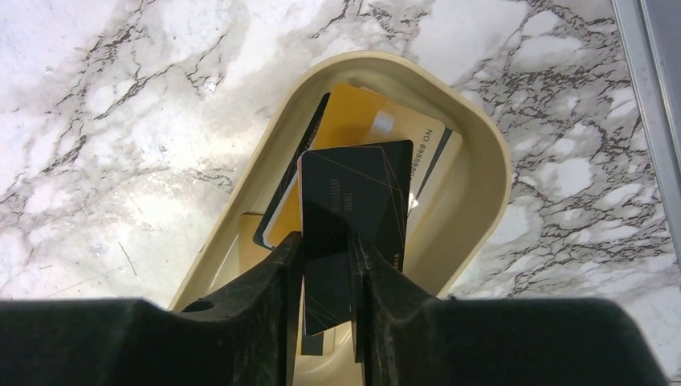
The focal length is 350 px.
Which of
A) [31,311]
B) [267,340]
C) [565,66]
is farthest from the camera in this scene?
[565,66]

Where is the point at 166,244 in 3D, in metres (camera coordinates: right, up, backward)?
(-0.096, -0.026, -0.188)

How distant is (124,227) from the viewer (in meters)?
0.18

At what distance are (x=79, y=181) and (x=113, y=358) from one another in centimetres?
18.7

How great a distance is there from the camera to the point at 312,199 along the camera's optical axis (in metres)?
0.14

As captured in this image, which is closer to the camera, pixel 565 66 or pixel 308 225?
pixel 308 225

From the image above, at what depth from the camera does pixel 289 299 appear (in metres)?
0.10

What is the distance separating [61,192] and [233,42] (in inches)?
4.66

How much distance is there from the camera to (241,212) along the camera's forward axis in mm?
174

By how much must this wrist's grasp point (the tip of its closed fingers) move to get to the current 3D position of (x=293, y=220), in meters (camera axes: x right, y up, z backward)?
(-0.018, 0.006, -0.023)

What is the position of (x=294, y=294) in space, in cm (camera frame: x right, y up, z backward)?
(-1.6, -3.2, -11.3)

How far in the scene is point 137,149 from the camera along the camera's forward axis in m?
0.17

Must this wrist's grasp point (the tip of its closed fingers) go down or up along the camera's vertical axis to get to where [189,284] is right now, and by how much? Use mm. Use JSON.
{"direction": "down", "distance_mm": 22}

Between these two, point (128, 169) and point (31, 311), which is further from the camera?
point (128, 169)

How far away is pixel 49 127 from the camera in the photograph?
0.17 metres

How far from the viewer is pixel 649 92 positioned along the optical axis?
177mm

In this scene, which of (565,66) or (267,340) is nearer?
(267,340)

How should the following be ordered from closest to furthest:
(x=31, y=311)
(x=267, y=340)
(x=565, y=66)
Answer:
1. (x=31, y=311)
2. (x=267, y=340)
3. (x=565, y=66)

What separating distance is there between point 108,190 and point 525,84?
0.22 meters

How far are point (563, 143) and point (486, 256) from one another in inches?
2.86

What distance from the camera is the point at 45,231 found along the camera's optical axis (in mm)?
183

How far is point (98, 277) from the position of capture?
191 mm

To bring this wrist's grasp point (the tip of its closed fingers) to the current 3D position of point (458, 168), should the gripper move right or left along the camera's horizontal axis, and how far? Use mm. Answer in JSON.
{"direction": "right", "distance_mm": 65}

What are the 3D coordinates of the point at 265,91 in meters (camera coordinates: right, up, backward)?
(-0.038, 0.050, -0.169)

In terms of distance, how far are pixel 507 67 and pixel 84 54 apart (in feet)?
0.66

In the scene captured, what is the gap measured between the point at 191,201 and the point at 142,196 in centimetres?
2.5

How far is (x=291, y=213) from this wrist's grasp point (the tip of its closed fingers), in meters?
0.03
